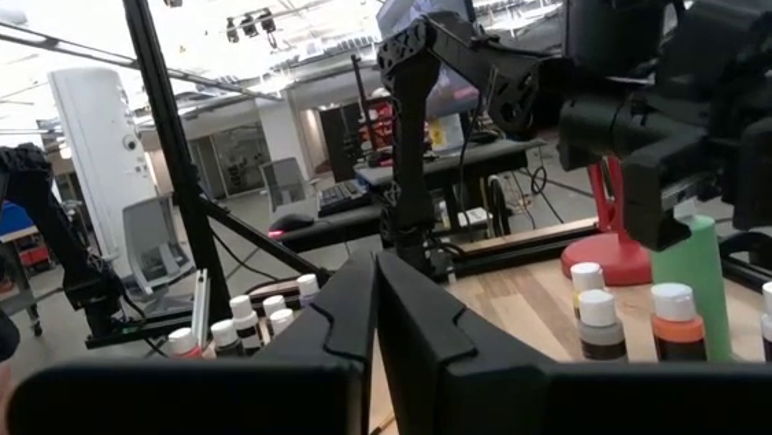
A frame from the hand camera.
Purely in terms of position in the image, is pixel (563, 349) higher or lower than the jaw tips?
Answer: In the image, pixel (563, 349) appears lower than the jaw tips.
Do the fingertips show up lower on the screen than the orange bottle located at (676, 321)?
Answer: No.
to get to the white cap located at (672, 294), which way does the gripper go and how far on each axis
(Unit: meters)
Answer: Approximately 0.257 m to the right, 0.142 m down and 0.204 m forward.
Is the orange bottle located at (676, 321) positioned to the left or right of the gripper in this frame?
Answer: Pretty sure it's right.
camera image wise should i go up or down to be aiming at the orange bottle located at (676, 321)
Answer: Should be down.
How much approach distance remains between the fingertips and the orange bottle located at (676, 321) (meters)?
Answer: Something like 0.195 m.
